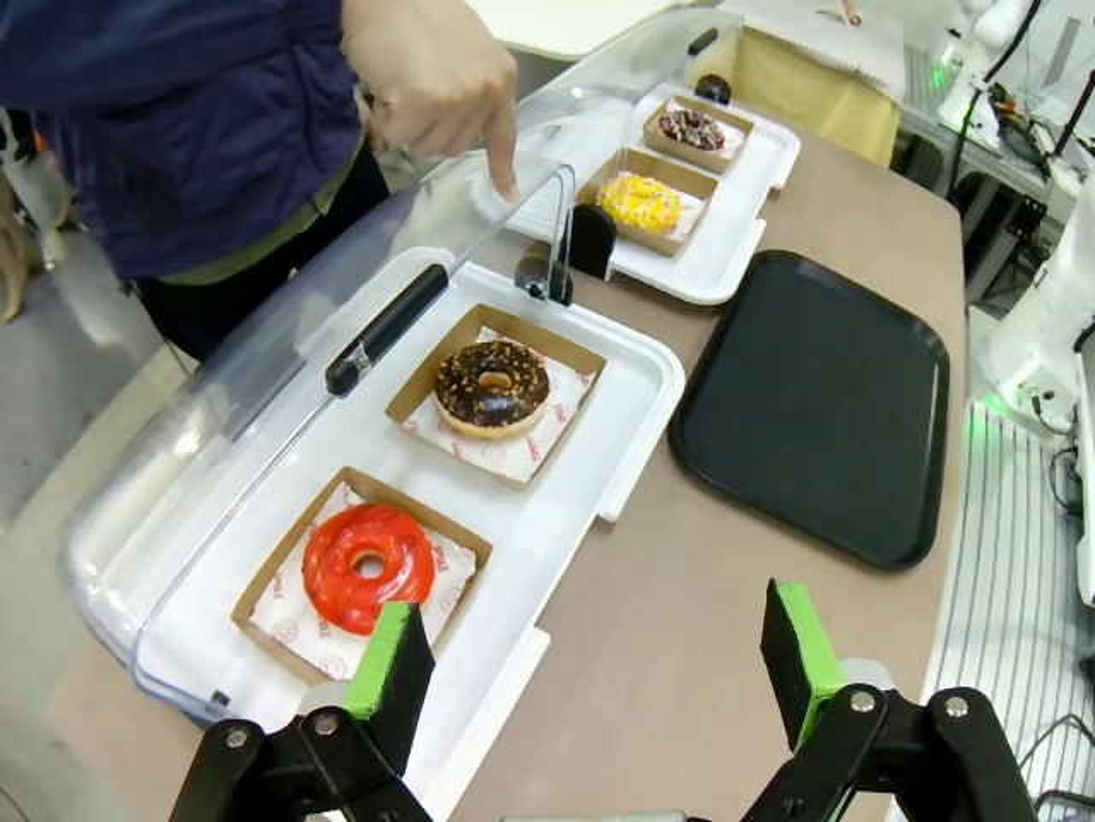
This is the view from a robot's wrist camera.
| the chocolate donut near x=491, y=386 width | 9.3cm |
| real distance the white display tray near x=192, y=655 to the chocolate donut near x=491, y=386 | 31.6cm |
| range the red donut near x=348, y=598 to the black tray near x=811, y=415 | 43.5cm |
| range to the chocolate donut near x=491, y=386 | 50.1cm |
